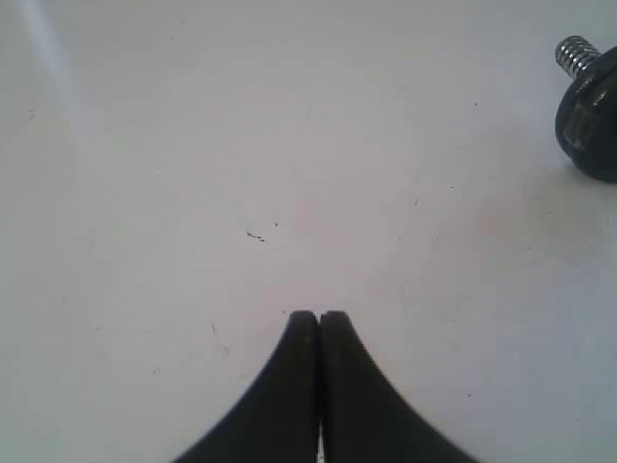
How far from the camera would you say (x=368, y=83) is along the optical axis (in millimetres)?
459

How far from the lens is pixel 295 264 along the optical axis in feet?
0.977

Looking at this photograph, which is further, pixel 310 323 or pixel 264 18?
pixel 264 18

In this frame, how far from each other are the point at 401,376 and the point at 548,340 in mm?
77

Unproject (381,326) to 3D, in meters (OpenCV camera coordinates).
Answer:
(0.037, 0.048, 0.264)

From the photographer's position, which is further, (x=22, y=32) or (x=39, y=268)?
(x=22, y=32)

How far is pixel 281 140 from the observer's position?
0.395 meters

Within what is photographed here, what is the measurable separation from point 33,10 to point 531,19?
572 mm

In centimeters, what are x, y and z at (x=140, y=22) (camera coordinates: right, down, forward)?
(-18.9, -23.6, 57.8)

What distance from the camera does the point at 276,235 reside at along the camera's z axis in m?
0.316

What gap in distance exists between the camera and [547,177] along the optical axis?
13.84 inches

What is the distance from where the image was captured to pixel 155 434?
227 millimetres

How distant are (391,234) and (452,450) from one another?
25.1 centimetres

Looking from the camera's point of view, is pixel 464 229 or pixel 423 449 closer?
pixel 423 449

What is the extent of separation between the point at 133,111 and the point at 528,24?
1.346ft

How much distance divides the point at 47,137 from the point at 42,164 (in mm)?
39

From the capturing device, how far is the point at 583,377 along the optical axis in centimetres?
24.0

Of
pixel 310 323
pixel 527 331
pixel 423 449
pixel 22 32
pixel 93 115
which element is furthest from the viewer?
pixel 22 32

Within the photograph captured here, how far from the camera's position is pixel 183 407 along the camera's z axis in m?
0.236

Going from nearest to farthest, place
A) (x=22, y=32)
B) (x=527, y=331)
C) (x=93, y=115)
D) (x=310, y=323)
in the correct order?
(x=310, y=323)
(x=527, y=331)
(x=93, y=115)
(x=22, y=32)

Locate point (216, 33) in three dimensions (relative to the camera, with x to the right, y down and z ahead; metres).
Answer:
(-0.098, -0.213, 0.549)

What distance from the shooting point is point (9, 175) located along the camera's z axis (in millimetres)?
371

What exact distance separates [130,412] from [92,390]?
0.076 ft
